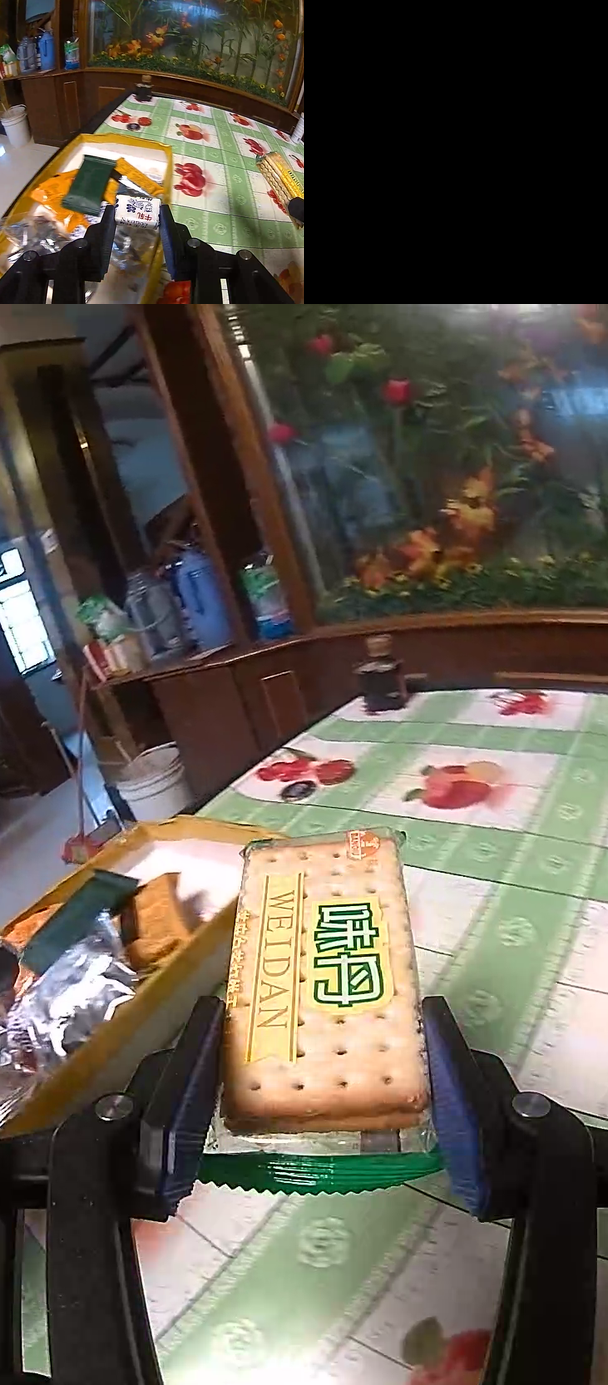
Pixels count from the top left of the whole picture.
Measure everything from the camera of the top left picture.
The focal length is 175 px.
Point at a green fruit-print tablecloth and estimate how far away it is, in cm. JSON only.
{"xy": [224, 154], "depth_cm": 38.0}
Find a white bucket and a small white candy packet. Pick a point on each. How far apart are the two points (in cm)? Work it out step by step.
White bucket: at (16, 124), depth ≈ 142.9 cm
Small white candy packet: at (138, 211), depth ≈ 11.3 cm
Offset across the image ≈ 129.1 cm
Depth offset = 142.9 − 11.3 = 131.6 cm
Straight-line distance = √(offset across the image² + depth offset²) = √(129.1² + 131.6²) = 184.4 cm
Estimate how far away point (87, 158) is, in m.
0.260
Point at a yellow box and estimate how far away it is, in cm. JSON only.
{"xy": [122, 140], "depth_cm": 32.9}
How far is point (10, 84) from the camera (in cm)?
139.3
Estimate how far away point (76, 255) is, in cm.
6.8
